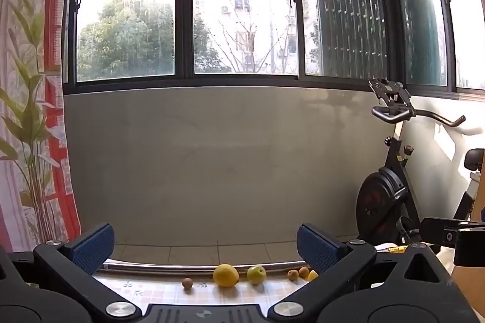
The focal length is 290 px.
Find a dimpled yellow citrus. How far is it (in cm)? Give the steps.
Position in the image: (225, 276)
Edges: (212, 275), (238, 275)
Size in the image = 238 - 212 = 26 px
Physical size: about 6.0 cm
Depth = focal length * physical size / size in the image = 290 * 6.0 / 26 = 66.9 cm
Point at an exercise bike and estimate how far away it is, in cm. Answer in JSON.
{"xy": [386, 210], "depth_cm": 124.0}
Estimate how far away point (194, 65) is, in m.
1.699
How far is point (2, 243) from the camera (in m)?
0.694
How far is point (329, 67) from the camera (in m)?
1.708
